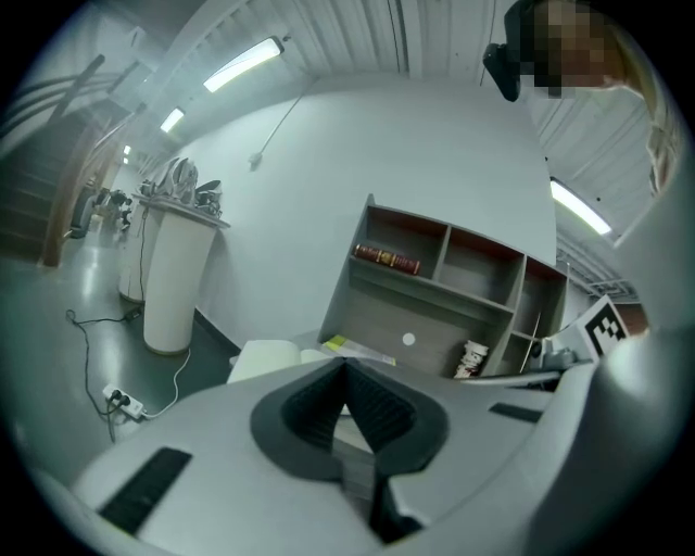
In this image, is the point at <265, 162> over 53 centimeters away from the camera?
yes
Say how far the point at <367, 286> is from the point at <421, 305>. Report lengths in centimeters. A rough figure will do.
They're about 23 centimeters apart.
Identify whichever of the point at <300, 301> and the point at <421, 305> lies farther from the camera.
I'd go with the point at <300, 301>.
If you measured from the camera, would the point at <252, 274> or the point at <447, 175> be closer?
The point at <447, 175> is closer to the camera.
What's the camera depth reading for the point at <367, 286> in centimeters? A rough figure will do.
Depth: 67 centimeters.
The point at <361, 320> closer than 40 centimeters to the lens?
no
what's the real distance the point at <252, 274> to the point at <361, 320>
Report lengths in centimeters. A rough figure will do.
Looks like 66 centimeters.
